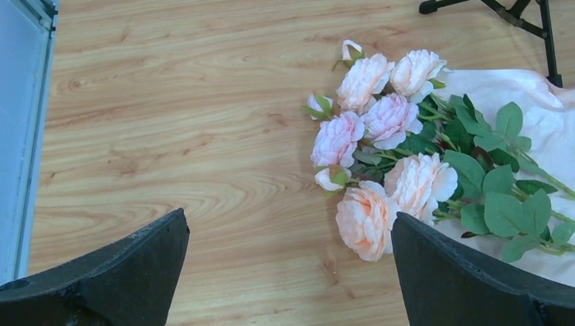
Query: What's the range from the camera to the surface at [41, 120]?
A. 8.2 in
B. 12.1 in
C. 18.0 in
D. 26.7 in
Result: C. 18.0 in
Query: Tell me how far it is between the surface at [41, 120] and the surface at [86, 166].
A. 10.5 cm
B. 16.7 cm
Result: A. 10.5 cm
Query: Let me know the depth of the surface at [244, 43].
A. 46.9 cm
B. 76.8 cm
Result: A. 46.9 cm
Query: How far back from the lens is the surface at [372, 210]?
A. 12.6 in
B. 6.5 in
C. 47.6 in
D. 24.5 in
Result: A. 12.6 in
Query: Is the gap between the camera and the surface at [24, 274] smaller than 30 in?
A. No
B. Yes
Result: B. Yes
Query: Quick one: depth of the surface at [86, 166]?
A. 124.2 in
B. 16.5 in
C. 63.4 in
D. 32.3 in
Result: B. 16.5 in
